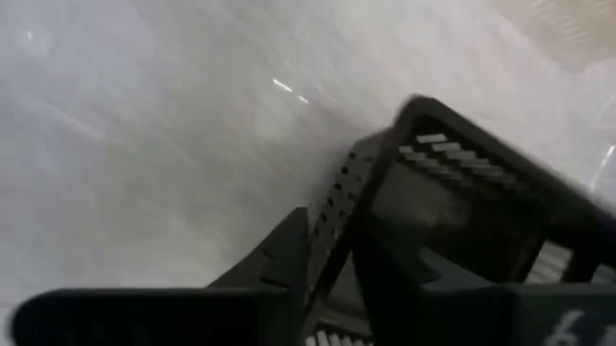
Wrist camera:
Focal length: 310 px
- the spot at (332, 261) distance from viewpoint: 9.9 cm.
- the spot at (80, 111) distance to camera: 11.4 cm.
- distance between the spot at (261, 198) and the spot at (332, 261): 5.1 cm.
